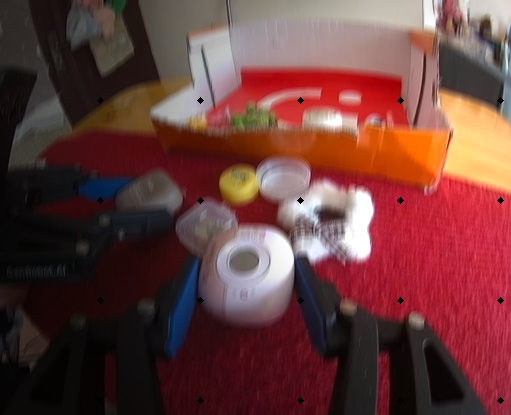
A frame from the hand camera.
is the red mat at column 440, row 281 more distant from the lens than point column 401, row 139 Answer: Nope
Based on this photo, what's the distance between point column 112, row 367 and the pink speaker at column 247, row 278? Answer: 10.0 cm
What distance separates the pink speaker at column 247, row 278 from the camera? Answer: 9.9 cm
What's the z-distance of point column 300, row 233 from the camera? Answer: 13.2 cm
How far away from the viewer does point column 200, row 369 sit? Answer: 9.7 cm
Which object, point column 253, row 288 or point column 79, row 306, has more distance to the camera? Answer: Point column 79, row 306
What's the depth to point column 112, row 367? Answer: 9.5 cm
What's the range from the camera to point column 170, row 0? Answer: 100.2 cm
